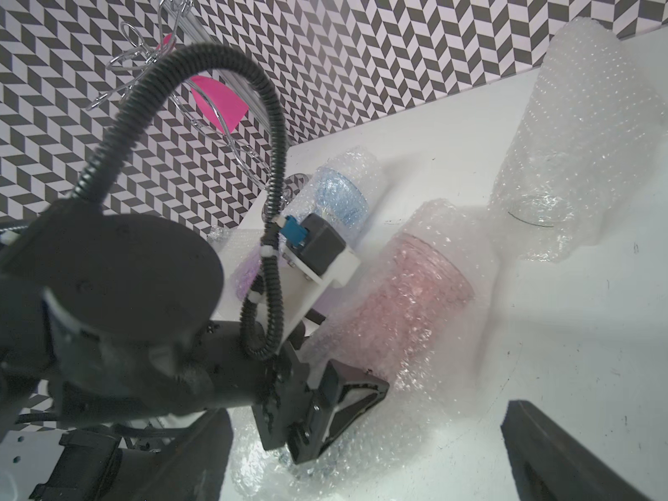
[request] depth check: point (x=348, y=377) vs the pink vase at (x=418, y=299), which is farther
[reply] I think the pink vase at (x=418, y=299).
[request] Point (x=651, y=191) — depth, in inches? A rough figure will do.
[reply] Its depth is about 10 in.
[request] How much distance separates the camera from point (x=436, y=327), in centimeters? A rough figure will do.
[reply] Roughly 24 cm.
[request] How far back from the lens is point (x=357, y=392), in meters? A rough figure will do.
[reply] I'd say 0.20 m.
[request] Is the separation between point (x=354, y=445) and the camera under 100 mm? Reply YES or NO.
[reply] NO
